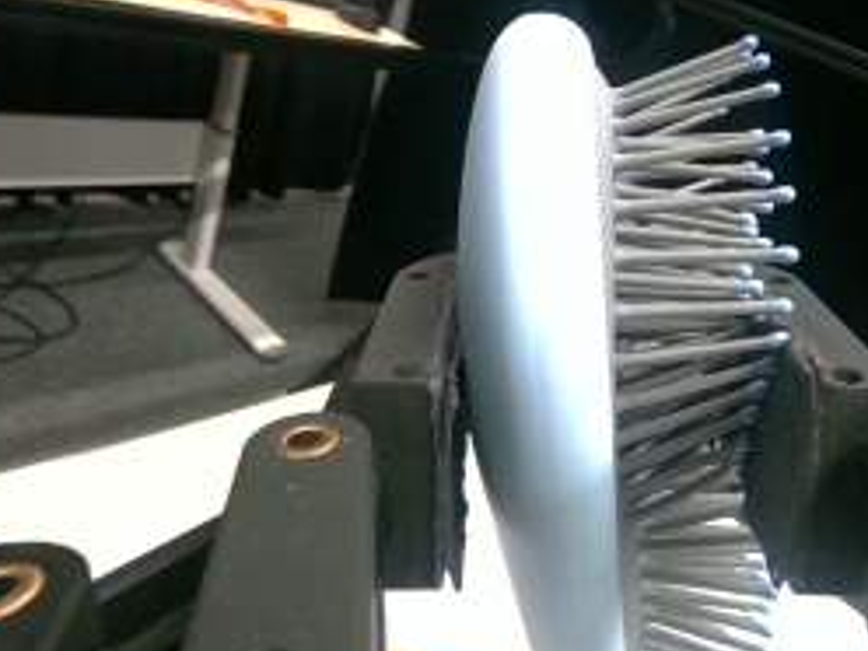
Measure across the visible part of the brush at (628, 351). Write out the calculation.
True span ≈ 3.7 cm
Opposite edges: (463, 351), (778, 351)
Apparent span = 778 − 463 = 315 px
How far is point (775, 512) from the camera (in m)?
0.086
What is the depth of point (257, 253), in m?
2.014
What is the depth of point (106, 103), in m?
1.523
